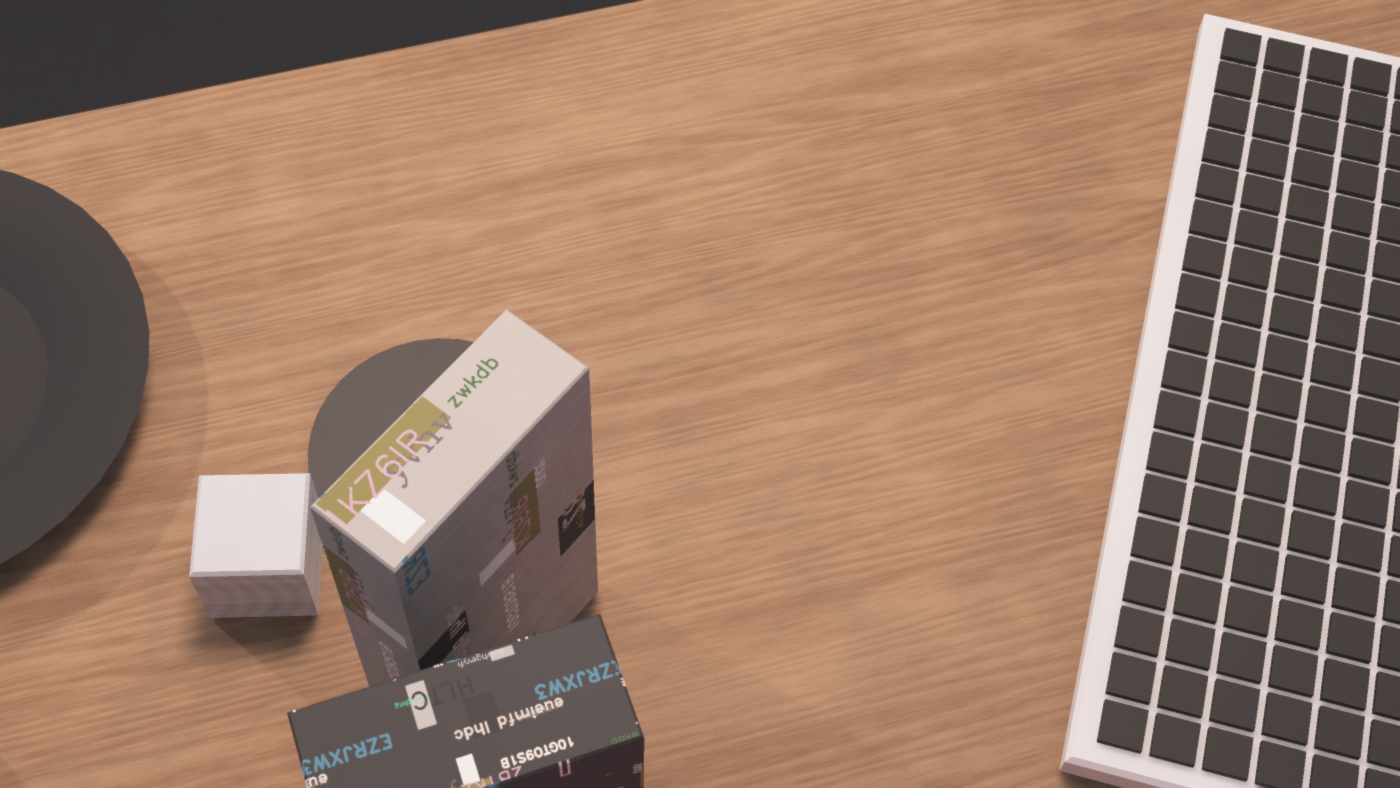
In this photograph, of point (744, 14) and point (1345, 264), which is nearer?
point (1345, 264)

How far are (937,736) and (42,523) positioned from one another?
34.1cm

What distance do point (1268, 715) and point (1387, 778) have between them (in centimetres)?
4.6

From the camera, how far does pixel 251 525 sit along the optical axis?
2.327 ft

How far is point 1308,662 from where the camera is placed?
0.72 metres

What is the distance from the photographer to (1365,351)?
787mm

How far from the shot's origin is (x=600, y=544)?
0.75 m

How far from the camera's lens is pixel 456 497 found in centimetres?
57.2

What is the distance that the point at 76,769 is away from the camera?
0.70 metres

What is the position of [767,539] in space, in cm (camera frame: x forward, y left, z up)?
(75.7, -2.6, -5.6)

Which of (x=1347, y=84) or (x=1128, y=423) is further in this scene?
(x=1347, y=84)

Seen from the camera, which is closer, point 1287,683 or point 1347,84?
point 1287,683

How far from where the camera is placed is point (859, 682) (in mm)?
730

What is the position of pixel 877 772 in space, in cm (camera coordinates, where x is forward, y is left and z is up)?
(71.3, -6.4, -13.7)

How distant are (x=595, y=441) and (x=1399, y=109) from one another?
14.81 inches

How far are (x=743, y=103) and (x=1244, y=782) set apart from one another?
1.162ft

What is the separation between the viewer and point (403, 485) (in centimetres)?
57.4

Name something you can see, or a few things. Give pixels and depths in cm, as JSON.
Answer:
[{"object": "block", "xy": [256, 546], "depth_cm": 70.5}, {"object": "keyboard", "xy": [1260, 443], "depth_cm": 76.4}]
